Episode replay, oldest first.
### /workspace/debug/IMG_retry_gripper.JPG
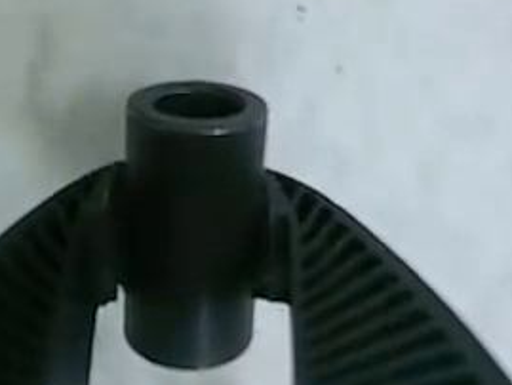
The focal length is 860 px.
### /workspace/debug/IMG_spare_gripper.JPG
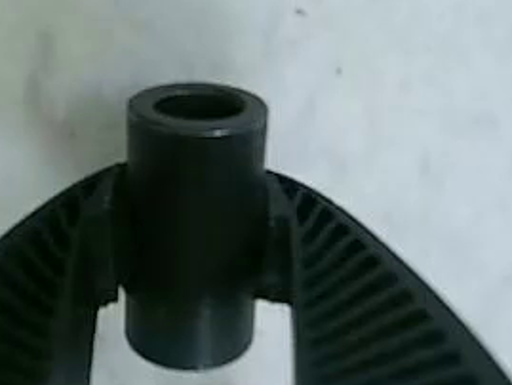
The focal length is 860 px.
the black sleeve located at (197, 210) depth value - 4.5in
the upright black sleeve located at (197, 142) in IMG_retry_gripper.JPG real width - 0.8in
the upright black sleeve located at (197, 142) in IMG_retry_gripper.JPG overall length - 1.6in
